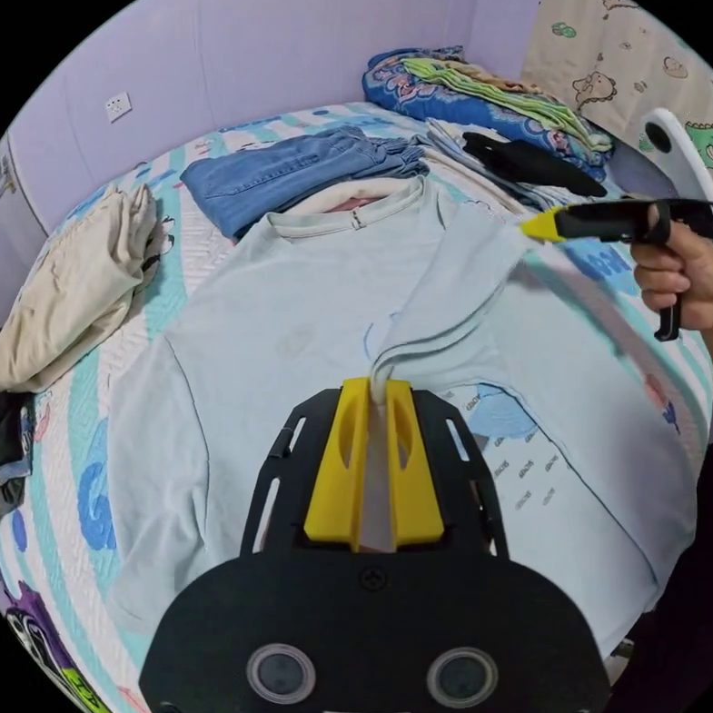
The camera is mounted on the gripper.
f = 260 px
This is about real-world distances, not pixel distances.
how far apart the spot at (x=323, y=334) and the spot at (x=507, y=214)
40.7 centimeters
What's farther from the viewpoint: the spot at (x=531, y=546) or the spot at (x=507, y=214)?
The spot at (x=507, y=214)
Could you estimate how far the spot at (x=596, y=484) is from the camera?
15.3 centimeters
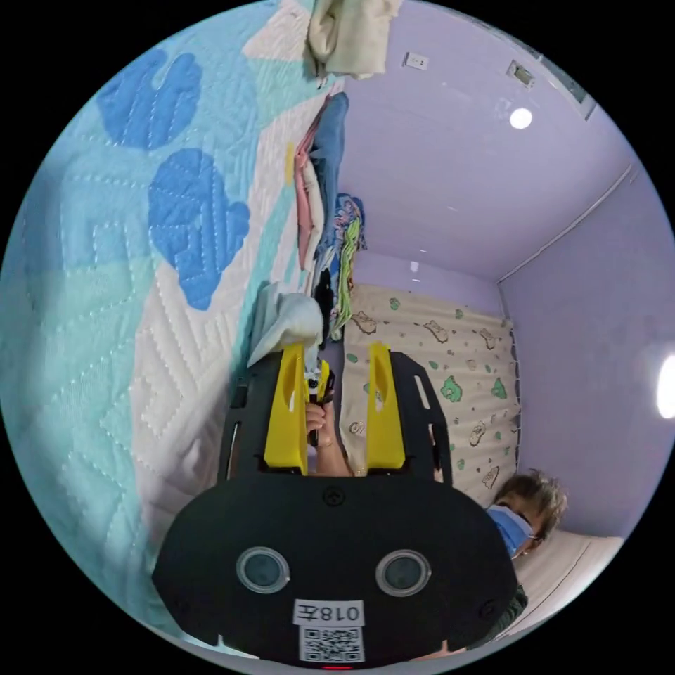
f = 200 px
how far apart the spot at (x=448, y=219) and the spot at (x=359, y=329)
127.9 centimeters
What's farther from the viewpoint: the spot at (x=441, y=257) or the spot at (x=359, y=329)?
The spot at (x=441, y=257)
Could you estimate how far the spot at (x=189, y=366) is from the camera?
7.9 centimeters
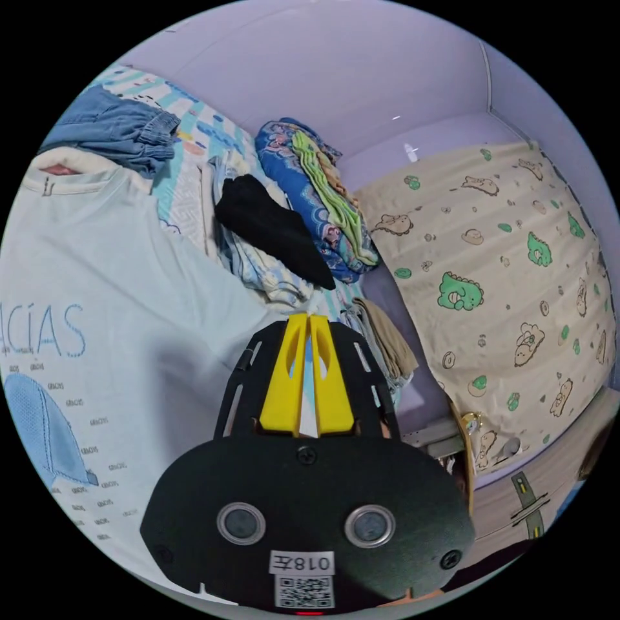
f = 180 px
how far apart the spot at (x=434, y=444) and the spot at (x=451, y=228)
113.5 centimeters
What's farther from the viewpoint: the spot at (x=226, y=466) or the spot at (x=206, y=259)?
The spot at (x=206, y=259)
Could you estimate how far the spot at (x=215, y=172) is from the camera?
31.7 centimeters
